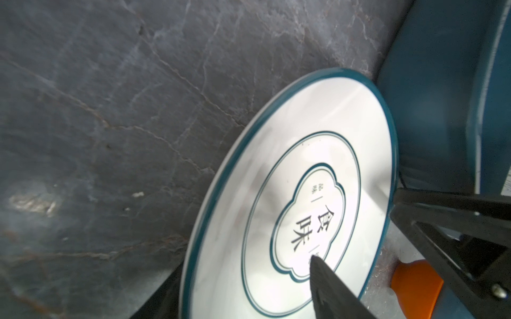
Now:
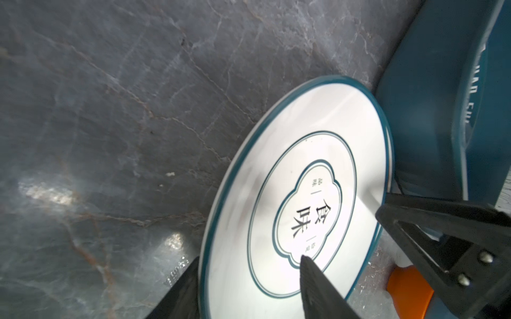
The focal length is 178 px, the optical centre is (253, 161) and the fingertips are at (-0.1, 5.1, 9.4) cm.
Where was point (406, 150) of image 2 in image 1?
[410, 145]
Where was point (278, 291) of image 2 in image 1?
[278, 310]
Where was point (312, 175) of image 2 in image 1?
[312, 181]
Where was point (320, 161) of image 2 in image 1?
[321, 165]
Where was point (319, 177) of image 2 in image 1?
[319, 182]
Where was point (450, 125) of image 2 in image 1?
[466, 115]
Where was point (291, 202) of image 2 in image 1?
[290, 214]
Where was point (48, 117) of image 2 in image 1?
out of view
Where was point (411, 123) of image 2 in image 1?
[417, 115]
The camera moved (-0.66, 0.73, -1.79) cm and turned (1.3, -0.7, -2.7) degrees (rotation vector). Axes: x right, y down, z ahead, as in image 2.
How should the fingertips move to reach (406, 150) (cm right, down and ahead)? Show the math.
In image 1: (410, 145)
Lens distortion: small
Without the rotation = (410, 145) rotated by (-1.3, 0.7, 2.7) degrees = (414, 156)
Parallax in x = 414 - 406 = 8 px, too small to triangulate
Depth ~ 17.7 cm
Right of the camera = (x - centre x) * depth / focal length = (406 - 253) * 17.7 / 178 = 15.2 cm
Down from the camera = (y - centre y) * depth / focal length = (150 - 161) * 17.7 / 178 = -1.1 cm
From the fingertips = (right, down, depth) - fingertips = (15.2, -1.1, 17.7) - (-0.1, 5.1, 9.4) = (15.3, -6.2, 8.3) cm
Between the fingers? no
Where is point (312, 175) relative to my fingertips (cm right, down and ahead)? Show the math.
In image 1: (312, 181)
Lens distortion: small
Without the rotation = (312, 181) rotated by (-1.3, 0.7, 2.7) degrees = (313, 188)
Parallax in y = 188 - 175 = 13 px
Pixels from centre = 188 - 161 = 27 px
Depth = (focal length * move down - pixels from centre * move ahead) / parallax = (178 * 0.73 - 27 * (-1.79)) / 13 = (129.94 - (-48.33)) / 13 = 178.27 / 13 = 13.7 cm
Right of the camera ~ 4.6 cm
Down from the camera ~ 0.9 cm
From the fingertips = (right, down, depth) - fingertips = (4.6, 0.9, 13.7) - (-0.1, 5.1, 9.4) = (4.7, -4.2, 4.3) cm
Between the fingers? no
